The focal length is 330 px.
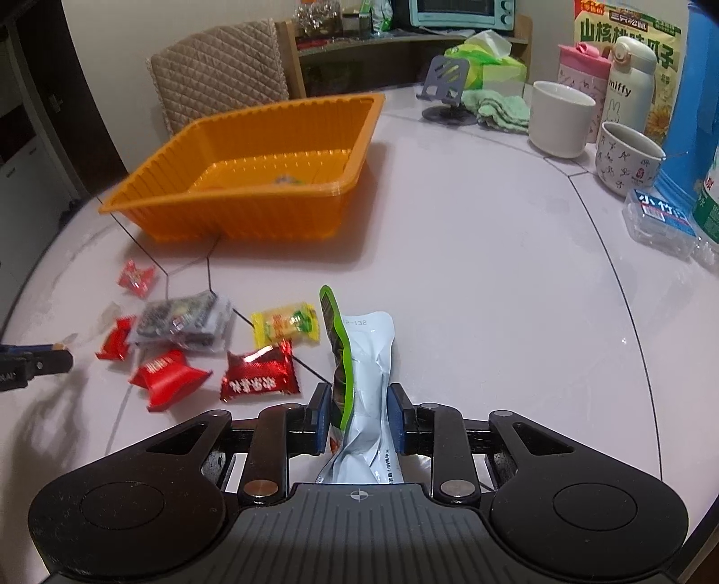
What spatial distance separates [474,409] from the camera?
183 millimetres

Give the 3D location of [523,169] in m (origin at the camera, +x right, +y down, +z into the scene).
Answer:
(0.190, -0.163, 0.330)

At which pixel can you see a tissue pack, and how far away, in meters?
(494,62), 0.405 meters

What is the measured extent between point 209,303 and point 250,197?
0.08m

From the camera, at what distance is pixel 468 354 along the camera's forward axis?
0.21 meters

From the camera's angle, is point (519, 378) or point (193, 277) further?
point (193, 277)

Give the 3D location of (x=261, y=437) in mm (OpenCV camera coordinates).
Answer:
(-24, 31, 76)

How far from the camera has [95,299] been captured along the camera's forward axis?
0.924 ft

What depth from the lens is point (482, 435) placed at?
0.08 m

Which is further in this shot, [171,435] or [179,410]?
[179,410]

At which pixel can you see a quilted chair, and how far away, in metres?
(220, 72), 0.816 metres

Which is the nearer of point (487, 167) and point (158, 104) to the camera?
point (487, 167)

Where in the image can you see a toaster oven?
[460, 11]

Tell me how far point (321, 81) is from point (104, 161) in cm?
231.6

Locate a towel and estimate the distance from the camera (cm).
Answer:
(499, 110), 37.5 cm

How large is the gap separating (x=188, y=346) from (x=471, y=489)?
0.21 metres

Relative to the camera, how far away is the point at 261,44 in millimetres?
789

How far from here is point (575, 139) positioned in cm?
30.5

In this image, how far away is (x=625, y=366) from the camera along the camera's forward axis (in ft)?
0.59

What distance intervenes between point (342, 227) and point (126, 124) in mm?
1329

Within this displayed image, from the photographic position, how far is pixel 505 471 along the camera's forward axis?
0.223 feet
